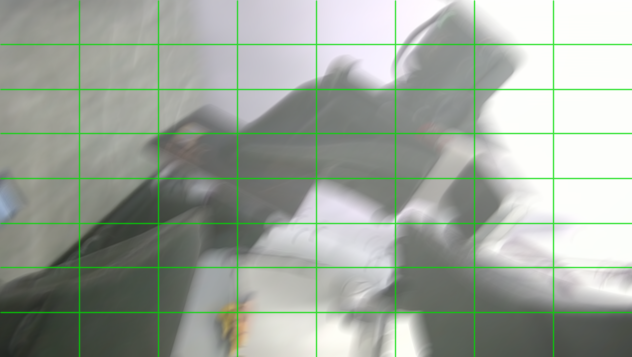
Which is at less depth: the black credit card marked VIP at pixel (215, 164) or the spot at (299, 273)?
black credit card marked VIP at pixel (215, 164)
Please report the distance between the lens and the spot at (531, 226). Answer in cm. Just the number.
76.1
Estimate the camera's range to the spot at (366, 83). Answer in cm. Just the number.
24.5
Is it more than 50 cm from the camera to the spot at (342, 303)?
yes
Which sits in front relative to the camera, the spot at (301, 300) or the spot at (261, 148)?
spot at (261, 148)
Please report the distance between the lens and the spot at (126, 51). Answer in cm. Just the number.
38.7
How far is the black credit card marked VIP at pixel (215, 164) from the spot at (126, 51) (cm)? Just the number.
28.4
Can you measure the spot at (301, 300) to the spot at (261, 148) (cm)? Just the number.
101.9
